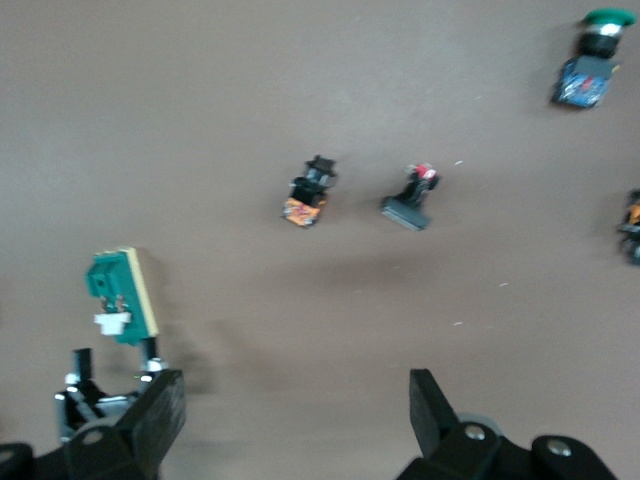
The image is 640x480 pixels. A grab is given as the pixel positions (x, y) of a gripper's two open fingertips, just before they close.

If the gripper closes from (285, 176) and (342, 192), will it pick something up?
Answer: Yes

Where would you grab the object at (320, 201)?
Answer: [[286, 180], [336, 200]]

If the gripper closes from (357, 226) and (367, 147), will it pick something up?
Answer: No

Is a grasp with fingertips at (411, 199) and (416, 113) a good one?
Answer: No

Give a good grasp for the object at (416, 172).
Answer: [[414, 237], [419, 154]]

